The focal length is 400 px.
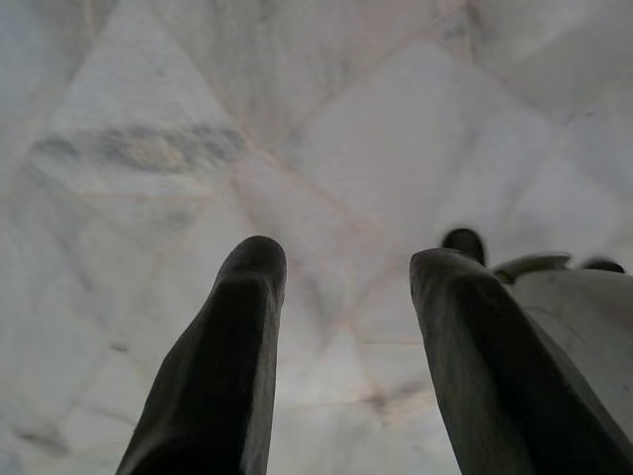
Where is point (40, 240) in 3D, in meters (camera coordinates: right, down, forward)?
(-0.523, 0.015, 0.756)

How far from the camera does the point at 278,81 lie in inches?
25.26

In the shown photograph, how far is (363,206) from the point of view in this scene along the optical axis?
0.632 meters

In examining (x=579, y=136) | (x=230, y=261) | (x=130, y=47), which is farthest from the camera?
(x=130, y=47)

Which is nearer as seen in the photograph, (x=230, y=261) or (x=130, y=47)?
(x=230, y=261)

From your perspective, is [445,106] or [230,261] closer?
[230,261]

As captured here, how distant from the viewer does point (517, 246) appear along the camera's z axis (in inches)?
23.88

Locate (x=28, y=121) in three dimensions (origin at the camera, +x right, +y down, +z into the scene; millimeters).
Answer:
(-532, -207, 737)

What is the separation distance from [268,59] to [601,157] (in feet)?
1.748

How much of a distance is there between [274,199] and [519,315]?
0.595 m

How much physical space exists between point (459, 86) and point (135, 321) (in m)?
0.677

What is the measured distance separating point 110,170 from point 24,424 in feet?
1.916

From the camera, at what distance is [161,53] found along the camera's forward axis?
2.185ft

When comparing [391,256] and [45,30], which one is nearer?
[391,256]

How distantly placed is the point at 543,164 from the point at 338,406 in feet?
1.638

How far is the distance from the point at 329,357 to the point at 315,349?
28 millimetres

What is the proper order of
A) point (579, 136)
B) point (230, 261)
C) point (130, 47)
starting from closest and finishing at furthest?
point (230, 261), point (579, 136), point (130, 47)

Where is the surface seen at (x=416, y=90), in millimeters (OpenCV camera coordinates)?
(154, -220, 616)

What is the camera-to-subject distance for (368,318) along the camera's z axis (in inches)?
25.36

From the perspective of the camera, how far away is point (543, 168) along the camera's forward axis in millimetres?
601

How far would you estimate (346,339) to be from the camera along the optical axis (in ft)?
2.137

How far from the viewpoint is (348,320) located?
2.126ft

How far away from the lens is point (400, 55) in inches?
24.32
